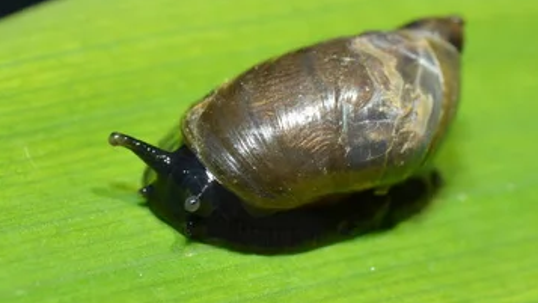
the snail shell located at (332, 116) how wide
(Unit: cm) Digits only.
0.6

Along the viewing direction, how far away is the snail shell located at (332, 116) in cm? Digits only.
5.9

